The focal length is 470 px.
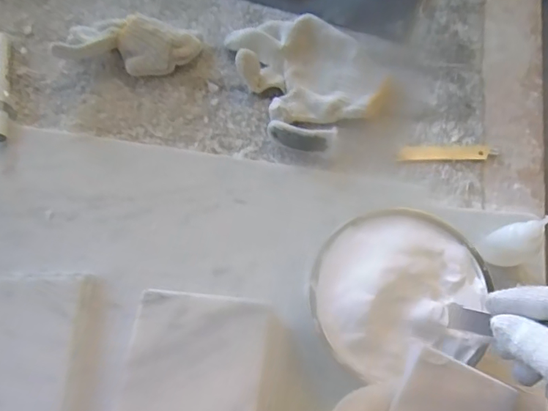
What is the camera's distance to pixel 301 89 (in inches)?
19.99

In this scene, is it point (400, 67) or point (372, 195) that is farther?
point (400, 67)

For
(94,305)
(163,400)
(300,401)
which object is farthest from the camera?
(94,305)

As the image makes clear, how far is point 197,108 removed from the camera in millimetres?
517

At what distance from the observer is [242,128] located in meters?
0.50

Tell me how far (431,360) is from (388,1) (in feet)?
1.39

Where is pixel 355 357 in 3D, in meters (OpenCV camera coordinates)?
(0.063, 0.118, 0.357)

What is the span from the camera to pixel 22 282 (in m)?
0.42

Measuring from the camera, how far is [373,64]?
51.5 cm

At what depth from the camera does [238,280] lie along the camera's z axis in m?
0.43

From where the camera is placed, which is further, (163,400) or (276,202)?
(276,202)

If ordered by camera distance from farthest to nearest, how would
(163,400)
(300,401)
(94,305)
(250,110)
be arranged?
(250,110) → (94,305) → (300,401) → (163,400)

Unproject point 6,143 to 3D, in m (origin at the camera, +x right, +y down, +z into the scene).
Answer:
(-0.260, -0.060, 0.493)

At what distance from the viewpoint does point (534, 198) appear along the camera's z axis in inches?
18.17

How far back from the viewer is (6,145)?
1.618 feet

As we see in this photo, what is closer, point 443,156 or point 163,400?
point 163,400

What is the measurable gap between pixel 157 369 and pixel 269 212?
0.711ft

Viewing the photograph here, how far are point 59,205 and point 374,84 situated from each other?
0.34 m

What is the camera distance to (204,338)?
274mm

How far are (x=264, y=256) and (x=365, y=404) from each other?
0.566ft

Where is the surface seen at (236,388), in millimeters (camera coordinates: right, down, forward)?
(-20, 101, 260)

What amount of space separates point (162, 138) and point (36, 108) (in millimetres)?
138

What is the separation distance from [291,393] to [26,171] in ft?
1.08
